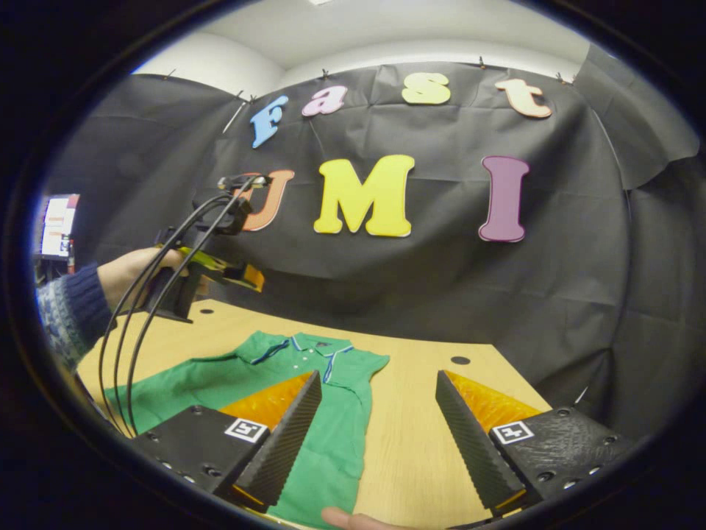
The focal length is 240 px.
I need to know: is point [243, 340] over 0.3 m from the camera?
Yes

Who is nearer to the camera, point [340, 313] or point [418, 428]?
Point [418, 428] is the nearer one.

Between point [456, 345] and point [264, 355], which is nearer the lens?
The nearer one is point [264, 355].

